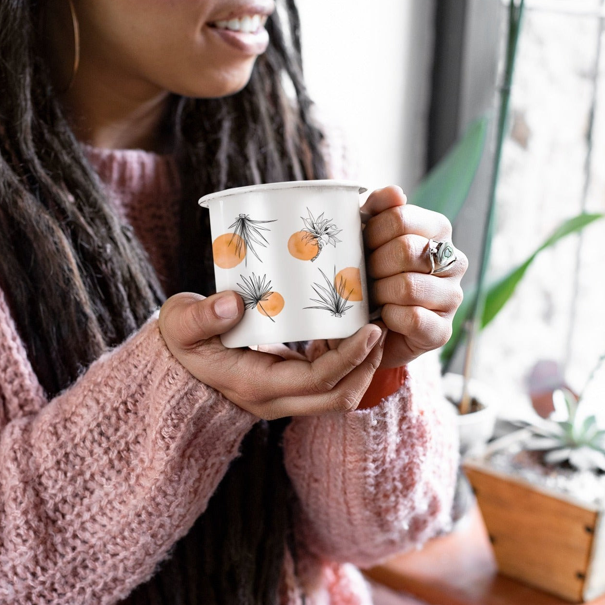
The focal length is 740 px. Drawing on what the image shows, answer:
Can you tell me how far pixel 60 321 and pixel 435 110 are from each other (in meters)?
0.95

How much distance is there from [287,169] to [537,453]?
1.53ft

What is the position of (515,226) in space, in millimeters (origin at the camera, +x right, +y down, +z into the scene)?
(407, -144, 1404)

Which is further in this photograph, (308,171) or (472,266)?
(472,266)

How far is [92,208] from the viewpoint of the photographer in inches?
28.4

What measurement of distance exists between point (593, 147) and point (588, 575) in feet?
2.47

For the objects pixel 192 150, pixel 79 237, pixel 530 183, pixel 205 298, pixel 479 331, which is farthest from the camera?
pixel 530 183

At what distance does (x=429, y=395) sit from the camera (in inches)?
28.8

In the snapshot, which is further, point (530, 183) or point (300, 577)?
point (530, 183)

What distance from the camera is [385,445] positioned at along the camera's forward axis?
2.09ft

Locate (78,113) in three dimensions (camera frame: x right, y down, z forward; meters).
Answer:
(-0.24, -0.21, 0.80)

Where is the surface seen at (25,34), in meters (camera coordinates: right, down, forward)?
(-0.27, -0.26, 0.72)

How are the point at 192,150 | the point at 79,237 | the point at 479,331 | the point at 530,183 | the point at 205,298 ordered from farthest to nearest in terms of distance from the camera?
the point at 530,183 > the point at 479,331 > the point at 192,150 > the point at 79,237 > the point at 205,298

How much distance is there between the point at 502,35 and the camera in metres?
1.32

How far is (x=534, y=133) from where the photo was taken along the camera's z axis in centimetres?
134

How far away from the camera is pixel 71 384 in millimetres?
698

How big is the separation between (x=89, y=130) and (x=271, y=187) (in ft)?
1.40

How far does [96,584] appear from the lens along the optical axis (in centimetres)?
63

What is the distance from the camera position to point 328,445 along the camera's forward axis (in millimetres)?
671

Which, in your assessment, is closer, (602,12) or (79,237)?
(79,237)

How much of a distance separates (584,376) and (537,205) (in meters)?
0.33

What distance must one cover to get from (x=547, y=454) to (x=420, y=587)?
228 millimetres

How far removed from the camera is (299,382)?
493mm
